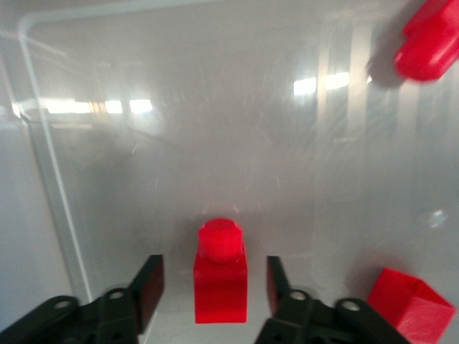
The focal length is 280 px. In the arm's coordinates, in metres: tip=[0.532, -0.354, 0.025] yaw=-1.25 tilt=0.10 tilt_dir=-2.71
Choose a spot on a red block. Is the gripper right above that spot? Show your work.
Red block: at (220, 271)
Where the gripper would land: (214, 280)
Offset right in the picture ~ 0.004 m
Offset up in the picture ~ 0.010 m
Picture right, in the arm's axes = (cos(yaw), sin(yaw)) = (cos(-1.25), sin(-1.25)) = (0.315, -0.949)
Picture up, in the arm's axes = (-sin(yaw), cos(yaw)) = (0.949, 0.315)
Move = offset right * picture right + offset up * picture up = 0.004 * (0.315, -0.949) + 0.010 * (0.949, 0.315) = (0.011, -0.001) m
New position = tip + move = (0.532, -0.354) + (0.011, -0.001) = (0.543, -0.355) m
Length of the move = sqrt(0.011**2 + (-0.001)**2) = 0.011 m
Lined up (within 0.02 m)? 0.011 < 0.02, so yes
